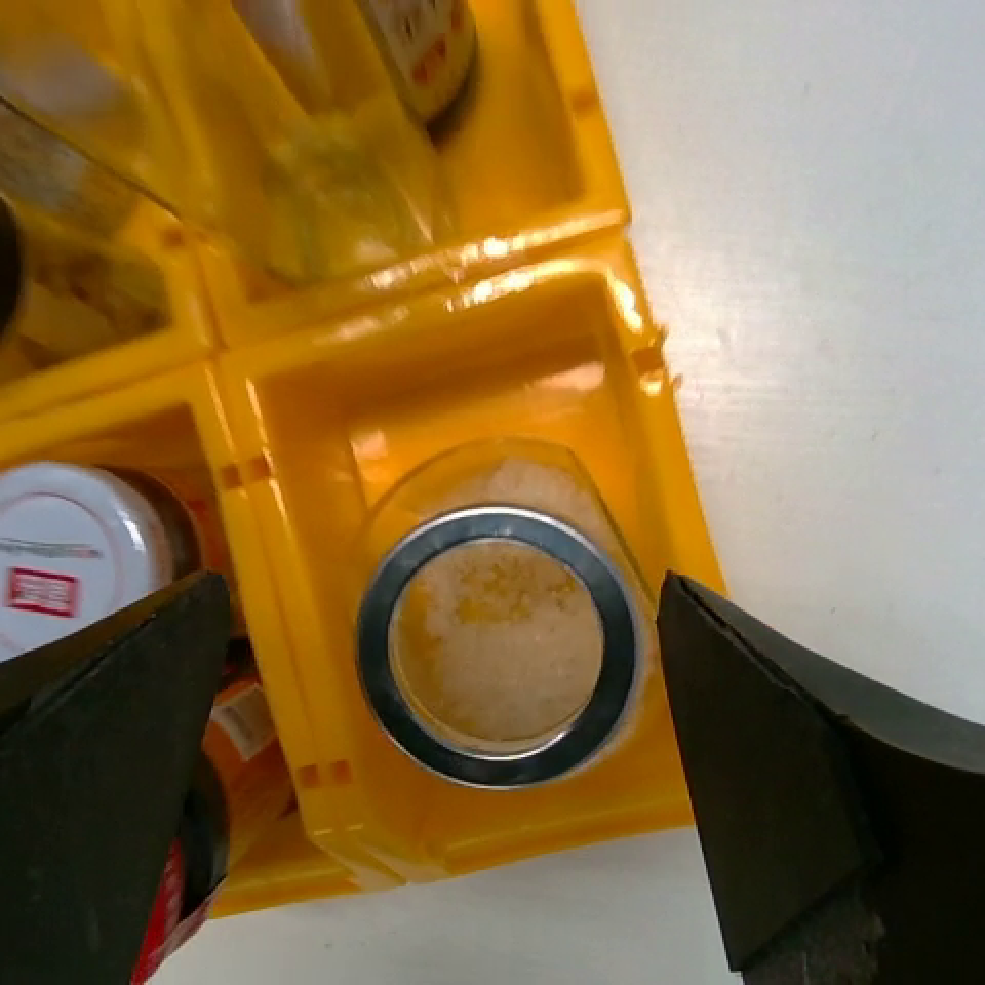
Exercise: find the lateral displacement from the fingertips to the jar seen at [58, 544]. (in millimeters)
Approximately 106 mm left.
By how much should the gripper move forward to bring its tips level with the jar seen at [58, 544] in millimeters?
I'd say 45 mm.
